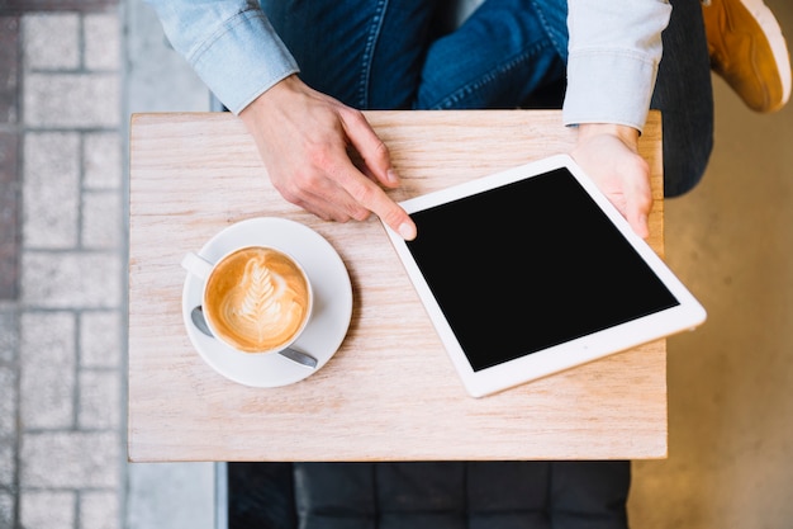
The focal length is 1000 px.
I'd like the distance from the camera to the metal spoon. No need to be exact. Answer: About 829 millimetres.
Give me the width of the white saucer, please. No need to be exact. Answer: About 144 millimetres.
Quick question, how long is the metal spoon? No need to be exact. Answer: About 112 millimetres.
how wide the white tablet at (536, 274) is? No need to be exact. Answer: About 191 millimetres.
